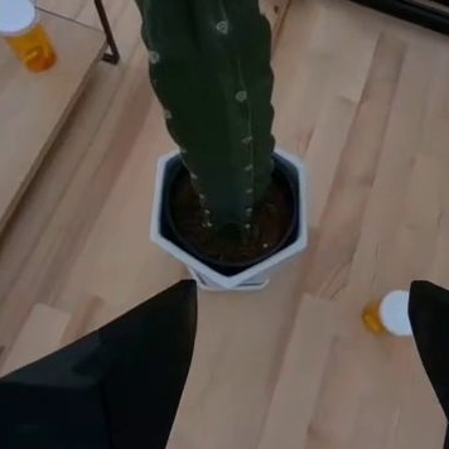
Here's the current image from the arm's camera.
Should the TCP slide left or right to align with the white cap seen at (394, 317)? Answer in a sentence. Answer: It's right for the white cap seen at (394, 317).
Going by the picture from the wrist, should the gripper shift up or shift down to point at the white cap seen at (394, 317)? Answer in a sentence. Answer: Move the hand down.
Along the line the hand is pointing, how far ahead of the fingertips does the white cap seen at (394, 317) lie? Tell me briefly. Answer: About 26.2 centimeters, forward only.
